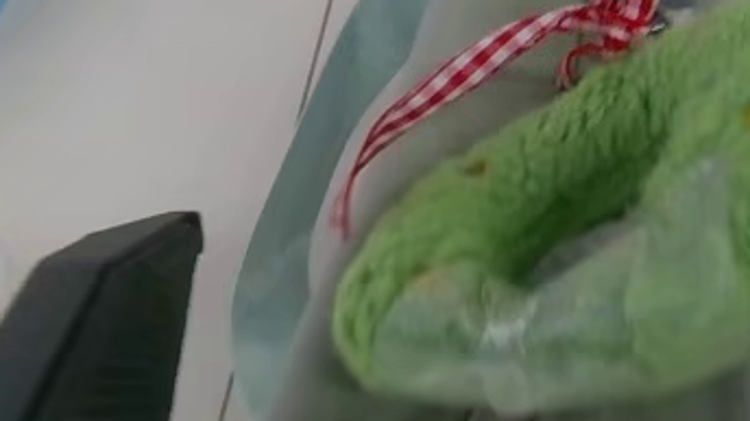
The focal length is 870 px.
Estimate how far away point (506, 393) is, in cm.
8.1
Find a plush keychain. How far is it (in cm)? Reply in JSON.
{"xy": [731, 155], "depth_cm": 7.2}
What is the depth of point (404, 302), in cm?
8.5
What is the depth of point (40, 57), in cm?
41.1
